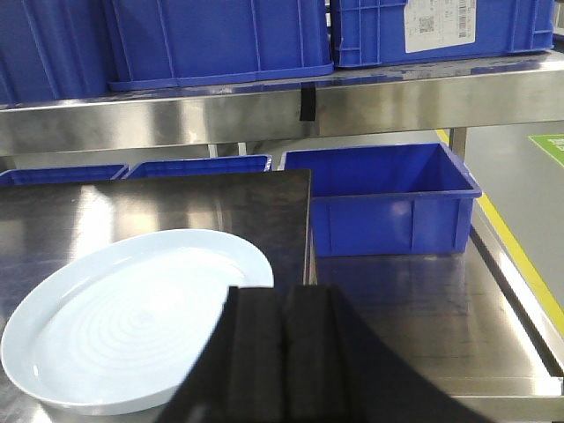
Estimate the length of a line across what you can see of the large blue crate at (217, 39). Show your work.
Actual span ≈ 32.0 cm
Edges: (114, 45), (326, 33)
Apparent span = √((326 − 114)² + (45 − 33)²) = 212 px
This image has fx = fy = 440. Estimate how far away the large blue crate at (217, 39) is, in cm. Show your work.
Depth = focal length × actual span / apparent span = 440 × 32.0 / 212 = 66.4 cm
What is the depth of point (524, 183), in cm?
149.4
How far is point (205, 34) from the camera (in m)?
0.659
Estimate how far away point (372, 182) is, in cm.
117.6
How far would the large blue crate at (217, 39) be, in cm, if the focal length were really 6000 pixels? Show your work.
Depth = focal length × actual span / apparent span = 6000 × 32.0 / 212 = 905.7 cm
